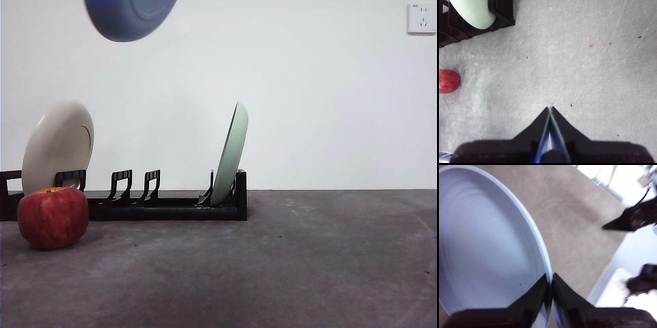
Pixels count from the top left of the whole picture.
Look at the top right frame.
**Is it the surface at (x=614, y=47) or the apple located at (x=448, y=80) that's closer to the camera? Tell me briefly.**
The surface at (x=614, y=47), I think.

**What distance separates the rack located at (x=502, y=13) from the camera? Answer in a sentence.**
The rack located at (x=502, y=13) sits about 0.376 meters away.

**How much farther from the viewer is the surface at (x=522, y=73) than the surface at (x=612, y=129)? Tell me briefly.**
About 0.099 meters.

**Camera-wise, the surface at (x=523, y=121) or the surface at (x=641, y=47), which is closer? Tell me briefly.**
Looks like the surface at (x=641, y=47).

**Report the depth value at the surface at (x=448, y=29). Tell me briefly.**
0.458 meters.

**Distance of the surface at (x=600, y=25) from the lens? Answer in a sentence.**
I'd say 0.322 meters.

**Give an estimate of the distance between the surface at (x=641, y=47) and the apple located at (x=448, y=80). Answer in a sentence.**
That's roughly 0.488 meters.

